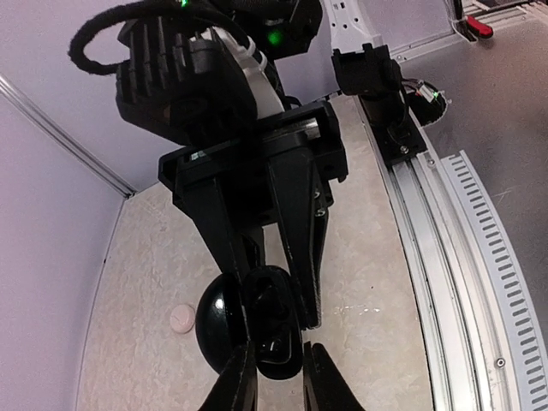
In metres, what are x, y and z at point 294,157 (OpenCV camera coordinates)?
(0.009, -0.022, 0.134)

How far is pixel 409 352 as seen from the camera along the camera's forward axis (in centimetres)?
27.6

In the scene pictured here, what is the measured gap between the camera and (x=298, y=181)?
0.433 feet

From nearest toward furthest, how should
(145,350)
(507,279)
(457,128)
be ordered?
(507,279), (457,128), (145,350)

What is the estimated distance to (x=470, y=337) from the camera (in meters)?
0.248

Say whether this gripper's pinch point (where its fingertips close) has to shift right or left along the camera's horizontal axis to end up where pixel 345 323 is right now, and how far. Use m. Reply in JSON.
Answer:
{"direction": "right", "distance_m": 0.082}

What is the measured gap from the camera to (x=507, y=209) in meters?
0.292

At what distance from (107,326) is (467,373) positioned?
0.664 metres

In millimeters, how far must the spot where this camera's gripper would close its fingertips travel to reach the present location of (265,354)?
13

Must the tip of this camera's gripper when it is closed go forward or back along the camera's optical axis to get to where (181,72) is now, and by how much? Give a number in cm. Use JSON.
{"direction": "back", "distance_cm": 2.2}

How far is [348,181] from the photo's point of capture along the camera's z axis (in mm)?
451

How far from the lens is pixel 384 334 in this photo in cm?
30.3

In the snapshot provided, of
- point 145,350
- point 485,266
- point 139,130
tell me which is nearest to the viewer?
point 485,266

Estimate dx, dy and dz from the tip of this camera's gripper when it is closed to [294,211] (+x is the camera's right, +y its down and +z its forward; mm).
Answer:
(7, -49, 36)

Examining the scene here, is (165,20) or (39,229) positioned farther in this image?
(39,229)

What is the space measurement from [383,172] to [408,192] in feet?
0.183

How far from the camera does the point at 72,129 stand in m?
0.712

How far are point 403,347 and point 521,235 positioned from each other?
0.189 m

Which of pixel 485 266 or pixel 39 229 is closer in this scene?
pixel 485 266

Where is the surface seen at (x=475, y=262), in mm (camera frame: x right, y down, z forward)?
(227, 64, 286)

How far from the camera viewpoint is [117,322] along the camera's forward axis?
1.813ft

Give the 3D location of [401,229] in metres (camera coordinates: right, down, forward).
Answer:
(0.160, 0.030, 0.362)

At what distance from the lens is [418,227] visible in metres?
0.351

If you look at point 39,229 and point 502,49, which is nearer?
point 502,49

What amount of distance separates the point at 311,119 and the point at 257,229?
7.1cm

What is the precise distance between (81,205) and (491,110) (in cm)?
97.1

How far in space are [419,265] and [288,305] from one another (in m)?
0.273
